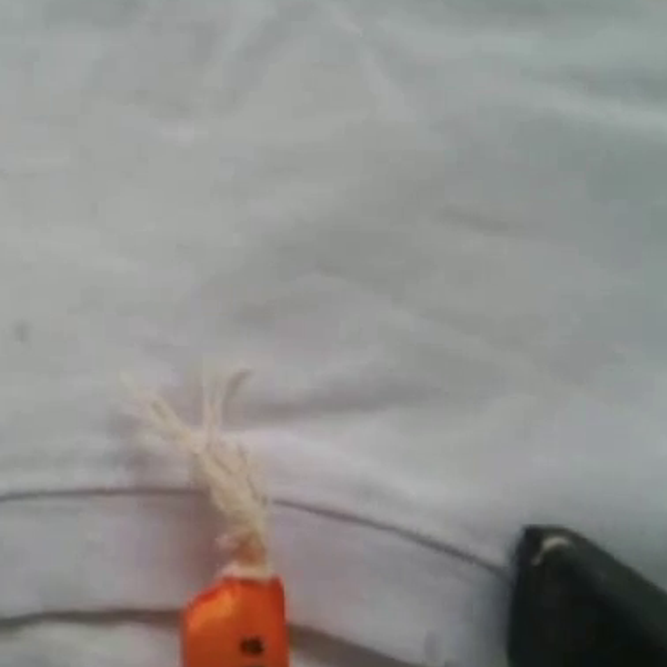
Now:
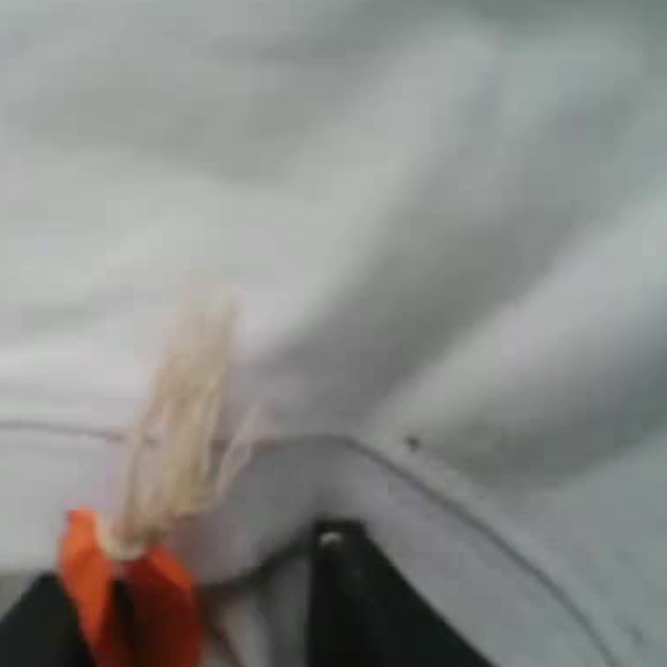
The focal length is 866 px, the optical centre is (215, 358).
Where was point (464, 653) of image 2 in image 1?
on the gripper
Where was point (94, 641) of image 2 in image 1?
on the gripper
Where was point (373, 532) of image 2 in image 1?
moved
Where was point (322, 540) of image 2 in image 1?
on the gripper
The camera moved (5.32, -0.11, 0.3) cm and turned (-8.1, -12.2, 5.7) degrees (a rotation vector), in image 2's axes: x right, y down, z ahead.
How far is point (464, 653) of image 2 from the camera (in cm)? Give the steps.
In image 1: it moves with the camera, so can't triangulate
Estimated depth ≈ 8.4 cm
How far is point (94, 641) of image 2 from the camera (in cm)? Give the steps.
In image 1: it moves with the camera, so can't triangulate
Estimated depth ≈ 9.1 cm
